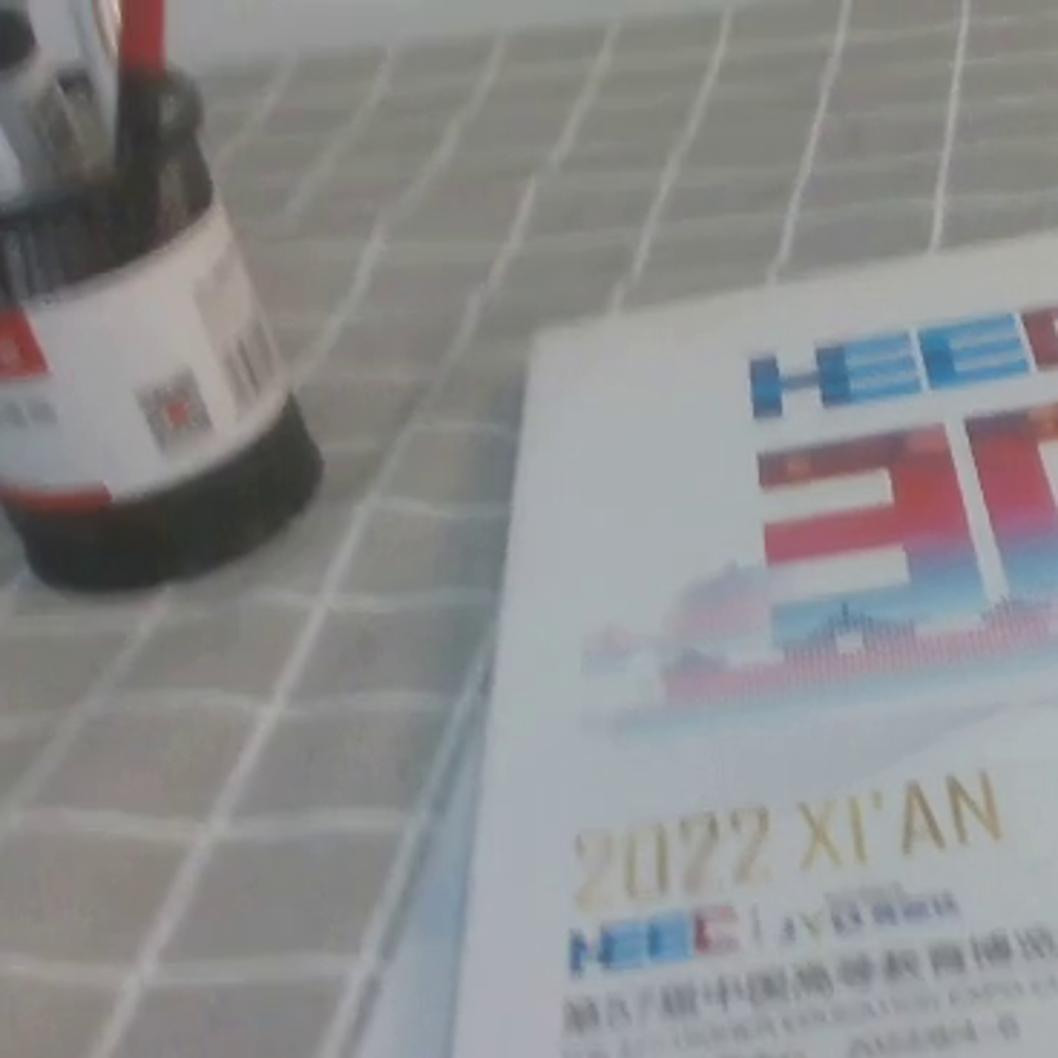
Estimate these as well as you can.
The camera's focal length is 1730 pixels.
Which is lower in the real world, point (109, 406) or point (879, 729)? Point (879, 729)
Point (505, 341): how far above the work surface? 0.0 cm
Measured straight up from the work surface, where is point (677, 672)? 1.9 cm
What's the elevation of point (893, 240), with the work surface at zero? 0.0 cm
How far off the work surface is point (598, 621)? 1.9 cm
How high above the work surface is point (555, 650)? 1.9 cm
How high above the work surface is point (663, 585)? 2.0 cm
